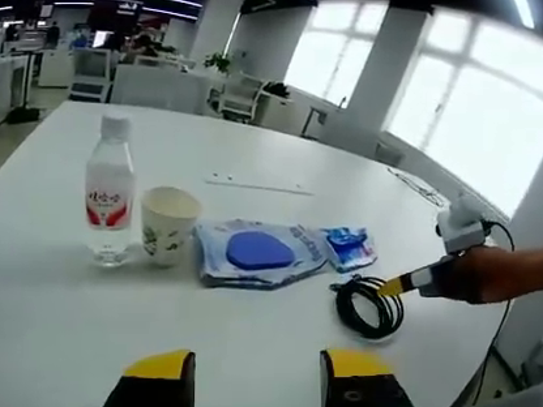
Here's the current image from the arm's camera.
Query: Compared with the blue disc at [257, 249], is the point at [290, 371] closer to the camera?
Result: Yep.
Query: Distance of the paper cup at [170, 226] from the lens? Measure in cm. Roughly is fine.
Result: 29 centimeters.
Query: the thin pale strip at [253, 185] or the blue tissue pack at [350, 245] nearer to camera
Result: The blue tissue pack.
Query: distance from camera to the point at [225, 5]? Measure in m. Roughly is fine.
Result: 4.71 meters.
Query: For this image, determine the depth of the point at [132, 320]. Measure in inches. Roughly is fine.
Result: 9 inches.
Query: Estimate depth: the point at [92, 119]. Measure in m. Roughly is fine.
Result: 0.68 meters.
